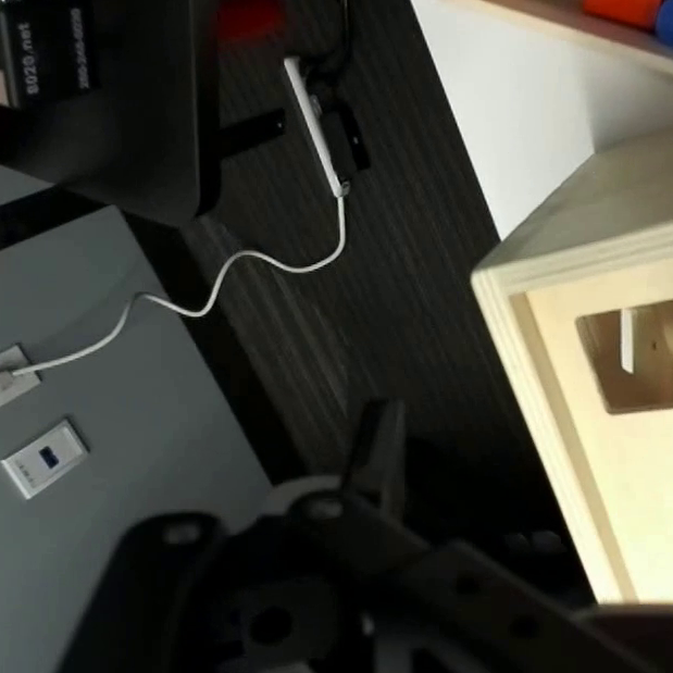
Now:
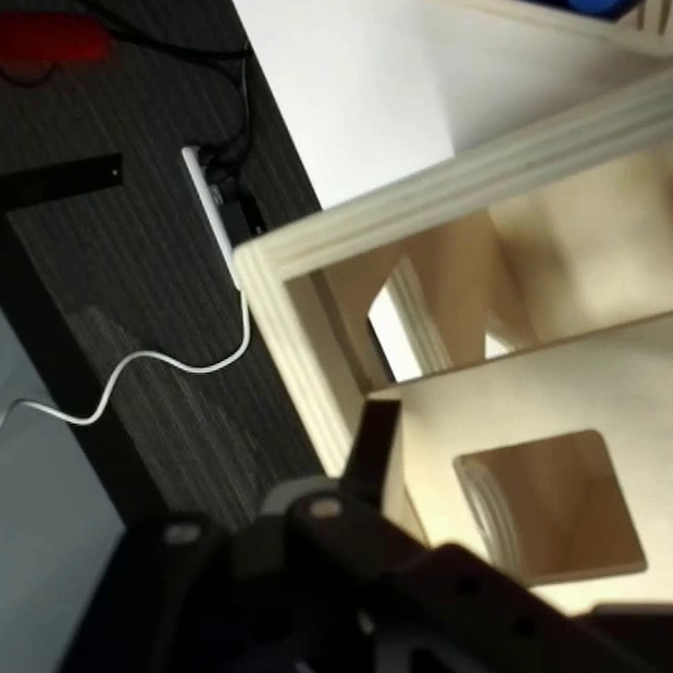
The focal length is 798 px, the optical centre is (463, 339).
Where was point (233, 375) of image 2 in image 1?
[327, 275]
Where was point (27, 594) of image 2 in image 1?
[151, 464]
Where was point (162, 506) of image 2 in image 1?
[262, 392]
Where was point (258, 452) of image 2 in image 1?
[350, 347]
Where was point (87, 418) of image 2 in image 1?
[198, 311]
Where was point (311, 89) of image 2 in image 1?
[476, 89]
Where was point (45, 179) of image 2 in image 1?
[230, 138]
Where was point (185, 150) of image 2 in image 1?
[287, 61]
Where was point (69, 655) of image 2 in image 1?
on the gripper
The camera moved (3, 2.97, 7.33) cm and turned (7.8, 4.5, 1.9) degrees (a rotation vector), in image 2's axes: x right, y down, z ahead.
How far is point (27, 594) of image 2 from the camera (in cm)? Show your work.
In image 1: (151, 464)
Lens distortion: small
Without the rotation = (151, 464) rotated by (-7.8, -4.5, -1.9) degrees = (71, 597)
Parallax in x = 71 − 27 = 44 px
Pixels from centre = 71 − 463 = -392 px
Depth = (focal length × move right − pixels from centre × move ahead) ÷ parallax = (798 × 3 − (-392) × 7.33) ÷ 44 = (2394 − (-2873.36)) ÷ 44 = 5267.36 ÷ 44 = 119.7 cm
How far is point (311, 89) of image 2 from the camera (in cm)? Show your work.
In image 1: (476, 89)
Lens distortion: small
Without the rotation = (476, 89) rotated by (-7.8, -4.5, -1.9) degrees = (407, 204)
Parallax in y = 204 − 89 = 115 px
Pixels from centre = 204 − 339 = -135 px
Depth = (focal length × move down − pixels from centre × move ahead) ÷ parallax = (798 × 2.97 − (-135) × 7.33) ÷ 115 = (2370.06 − (-989.55)) ÷ 115 = 3359.61 ÷ 115 = 29.2 cm
